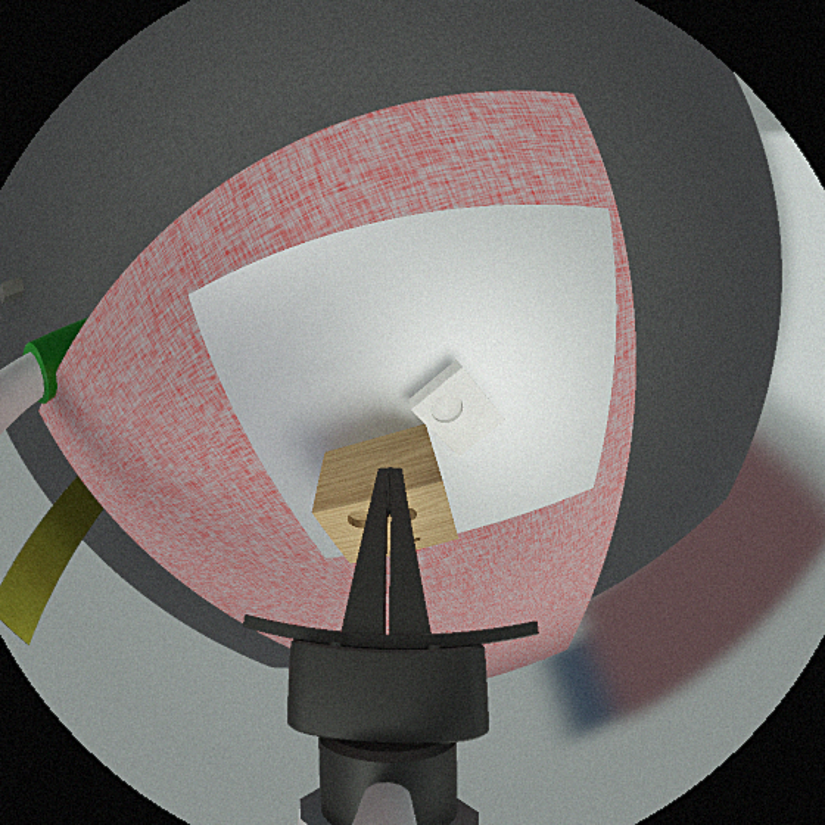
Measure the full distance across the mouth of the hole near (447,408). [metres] 0.026
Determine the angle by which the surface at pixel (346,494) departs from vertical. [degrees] 0
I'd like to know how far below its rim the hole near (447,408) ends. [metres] 0.005
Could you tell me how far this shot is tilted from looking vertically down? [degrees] 29
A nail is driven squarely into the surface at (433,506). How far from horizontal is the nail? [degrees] 90
